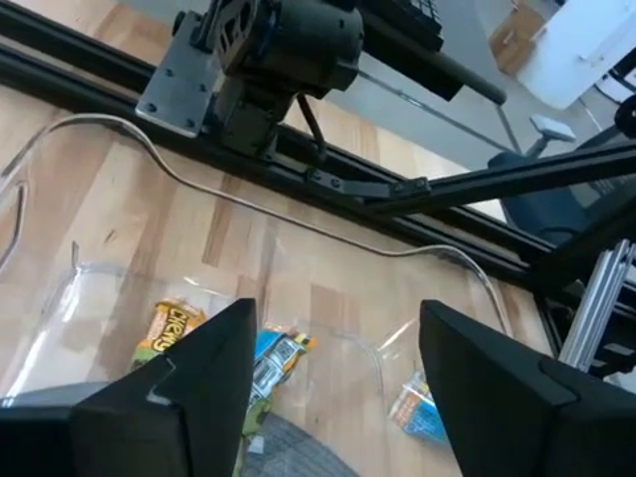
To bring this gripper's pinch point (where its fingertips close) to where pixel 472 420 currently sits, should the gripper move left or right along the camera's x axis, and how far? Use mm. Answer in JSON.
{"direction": "right", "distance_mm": 23}

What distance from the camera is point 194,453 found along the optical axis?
61mm

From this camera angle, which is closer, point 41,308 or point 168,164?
point 41,308

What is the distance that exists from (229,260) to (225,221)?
34 mm

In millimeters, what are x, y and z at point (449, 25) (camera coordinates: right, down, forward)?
(209, -339, 694)

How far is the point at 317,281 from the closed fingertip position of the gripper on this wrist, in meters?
0.221

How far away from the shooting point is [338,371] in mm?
292

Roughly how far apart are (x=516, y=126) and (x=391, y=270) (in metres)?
3.089

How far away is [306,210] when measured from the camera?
0.370m

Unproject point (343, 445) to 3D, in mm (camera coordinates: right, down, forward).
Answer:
(16, 127, 262)

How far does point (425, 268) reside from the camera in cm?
40.5

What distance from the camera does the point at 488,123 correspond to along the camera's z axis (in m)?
2.858

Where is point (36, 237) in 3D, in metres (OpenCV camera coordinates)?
(-0.166, 0.000, 0.244)

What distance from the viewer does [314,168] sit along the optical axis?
376 millimetres

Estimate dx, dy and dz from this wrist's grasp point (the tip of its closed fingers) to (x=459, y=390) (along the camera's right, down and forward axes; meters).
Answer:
(0.022, 0.009, -0.026)

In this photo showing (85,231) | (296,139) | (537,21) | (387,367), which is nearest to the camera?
(85,231)

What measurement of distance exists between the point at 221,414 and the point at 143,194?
0.841 feet

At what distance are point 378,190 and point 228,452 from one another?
320mm

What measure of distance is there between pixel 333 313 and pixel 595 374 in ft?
1.497

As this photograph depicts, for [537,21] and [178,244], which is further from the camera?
[537,21]

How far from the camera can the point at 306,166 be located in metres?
0.380

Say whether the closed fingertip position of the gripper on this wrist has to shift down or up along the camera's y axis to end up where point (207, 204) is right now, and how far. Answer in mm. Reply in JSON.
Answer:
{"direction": "up", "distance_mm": 46}

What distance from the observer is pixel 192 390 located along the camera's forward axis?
0.061 meters

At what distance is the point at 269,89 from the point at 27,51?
0.195 m

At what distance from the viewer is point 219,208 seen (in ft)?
1.064

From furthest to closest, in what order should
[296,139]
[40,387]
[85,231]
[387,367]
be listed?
1. [296,139]
2. [387,367]
3. [85,231]
4. [40,387]

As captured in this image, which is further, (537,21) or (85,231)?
(537,21)
